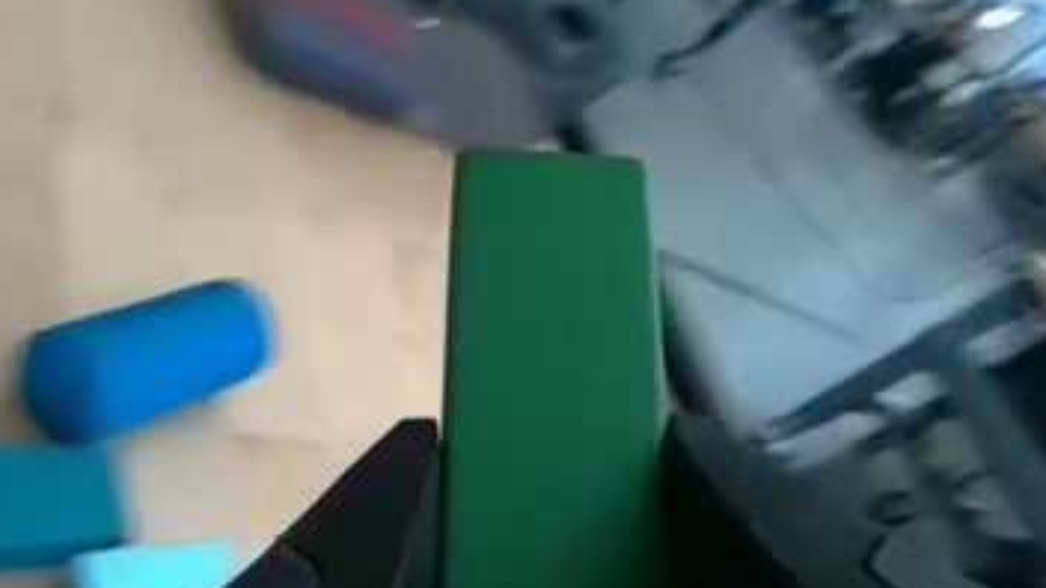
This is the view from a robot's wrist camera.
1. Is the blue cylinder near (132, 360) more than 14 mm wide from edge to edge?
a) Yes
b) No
a)
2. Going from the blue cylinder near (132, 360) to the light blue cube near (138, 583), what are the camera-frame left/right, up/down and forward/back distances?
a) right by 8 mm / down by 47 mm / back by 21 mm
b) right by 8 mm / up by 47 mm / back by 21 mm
a)
